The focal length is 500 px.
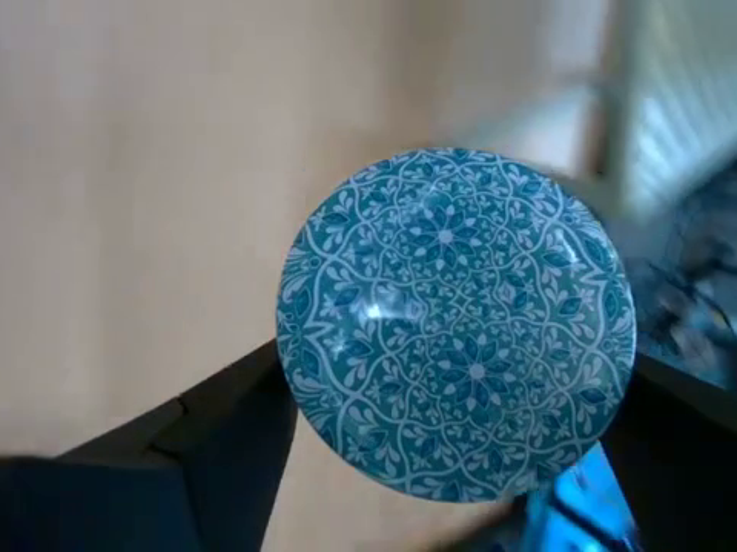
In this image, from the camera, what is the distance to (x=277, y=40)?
0.232m

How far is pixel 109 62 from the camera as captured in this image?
19.7 centimetres

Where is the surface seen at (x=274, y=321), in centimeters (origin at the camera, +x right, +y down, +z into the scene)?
(-5.1, 2.5, 27.6)

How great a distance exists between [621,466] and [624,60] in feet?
0.523

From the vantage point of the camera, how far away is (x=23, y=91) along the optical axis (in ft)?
0.605

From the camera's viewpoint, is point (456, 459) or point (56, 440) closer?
point (456, 459)

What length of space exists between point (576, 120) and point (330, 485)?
0.334 m

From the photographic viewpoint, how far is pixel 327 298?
0.080 metres

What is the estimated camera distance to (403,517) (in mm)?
412

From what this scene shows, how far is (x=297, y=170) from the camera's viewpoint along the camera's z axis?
257mm

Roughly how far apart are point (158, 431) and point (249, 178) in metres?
0.192

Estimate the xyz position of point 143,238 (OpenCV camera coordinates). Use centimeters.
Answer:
(-9.8, -1.6, 22.3)

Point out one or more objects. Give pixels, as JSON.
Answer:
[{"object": "blue-patterned glass cup", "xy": [458, 322]}]

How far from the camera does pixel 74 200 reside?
204 mm

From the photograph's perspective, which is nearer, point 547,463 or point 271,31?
point 547,463

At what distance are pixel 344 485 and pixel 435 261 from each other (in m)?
0.315

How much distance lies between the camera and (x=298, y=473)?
0.324m

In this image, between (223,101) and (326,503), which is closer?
(223,101)
